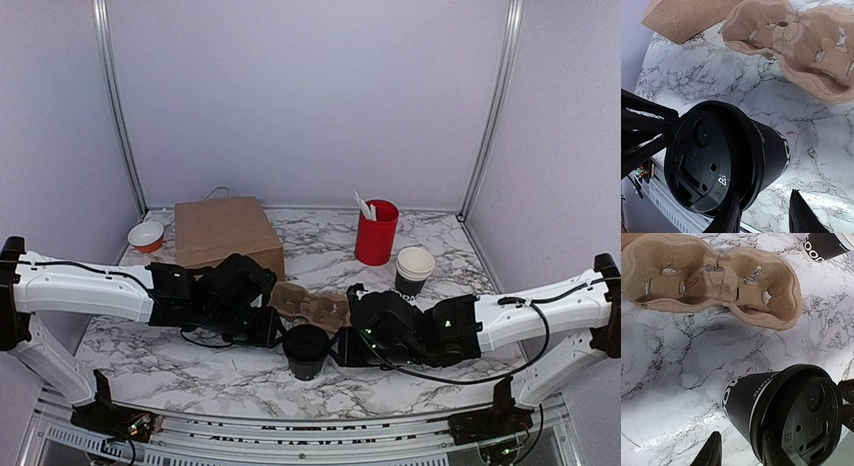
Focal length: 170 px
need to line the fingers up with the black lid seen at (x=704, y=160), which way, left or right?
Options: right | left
left
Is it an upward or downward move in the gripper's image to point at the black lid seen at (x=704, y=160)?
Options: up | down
up
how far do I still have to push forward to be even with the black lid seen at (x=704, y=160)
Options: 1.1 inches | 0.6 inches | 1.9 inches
0.6 inches
